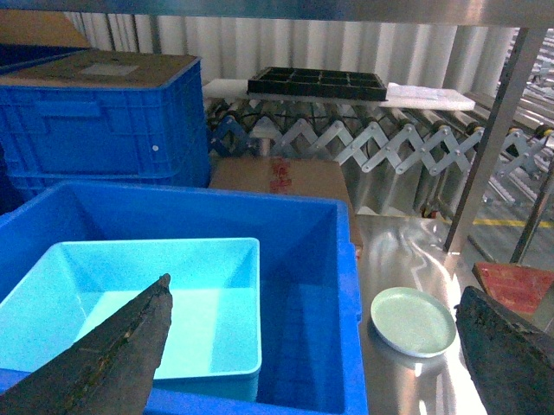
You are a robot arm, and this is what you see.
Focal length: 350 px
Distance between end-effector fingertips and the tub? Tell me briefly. Around 45 mm, I'd say.
